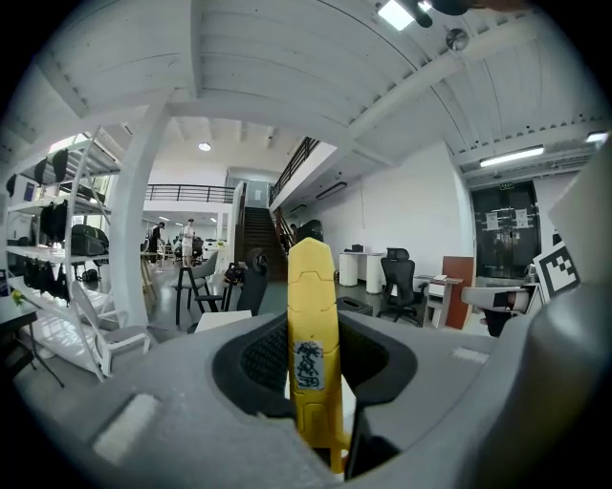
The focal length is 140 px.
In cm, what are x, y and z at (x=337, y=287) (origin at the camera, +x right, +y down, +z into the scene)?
(61.5, 99.2, 288.0)

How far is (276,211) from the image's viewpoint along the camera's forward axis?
16.967ft

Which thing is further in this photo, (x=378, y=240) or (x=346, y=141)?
(x=378, y=240)

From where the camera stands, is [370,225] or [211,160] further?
[211,160]

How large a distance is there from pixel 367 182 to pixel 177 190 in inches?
292.45

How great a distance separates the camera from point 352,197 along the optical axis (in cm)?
345.6

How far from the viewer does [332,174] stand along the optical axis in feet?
10.34

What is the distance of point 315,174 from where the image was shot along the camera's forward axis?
272.7 centimetres

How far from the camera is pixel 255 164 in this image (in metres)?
6.27

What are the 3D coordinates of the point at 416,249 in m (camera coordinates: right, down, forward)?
(1.788, 0.153, 2.034)

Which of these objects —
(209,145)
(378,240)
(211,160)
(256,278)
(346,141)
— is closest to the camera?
(256,278)

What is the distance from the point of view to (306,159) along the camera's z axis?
114.27 inches

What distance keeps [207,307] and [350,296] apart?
7.308 ft

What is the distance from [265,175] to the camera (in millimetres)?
6851

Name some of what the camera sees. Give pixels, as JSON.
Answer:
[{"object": "yellow utility knife", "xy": [314, 344]}]

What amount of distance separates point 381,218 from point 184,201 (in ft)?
23.74

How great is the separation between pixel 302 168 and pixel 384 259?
100.59 inches

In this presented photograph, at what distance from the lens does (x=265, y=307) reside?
6.391ft
